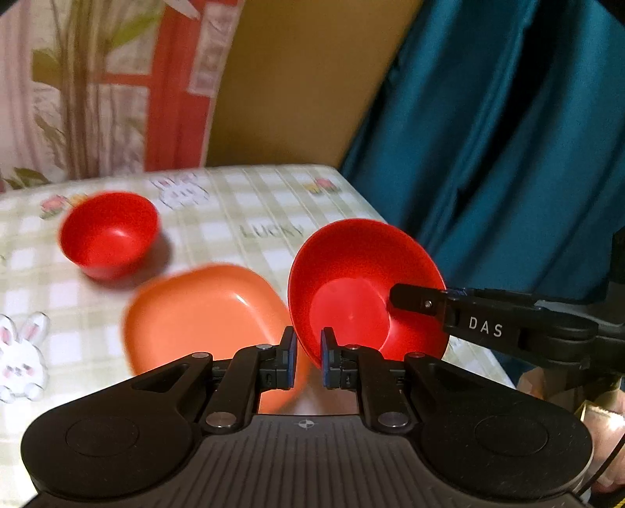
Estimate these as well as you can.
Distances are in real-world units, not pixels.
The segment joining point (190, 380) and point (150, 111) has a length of 40.8cm.
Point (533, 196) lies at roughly 34.0cm from the camera.
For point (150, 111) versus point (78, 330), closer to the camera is point (78, 330).
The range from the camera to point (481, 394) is 6.2cm.
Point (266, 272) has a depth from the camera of 33.2cm.
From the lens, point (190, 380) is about 7.5cm away.
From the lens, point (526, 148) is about 35.8cm away.
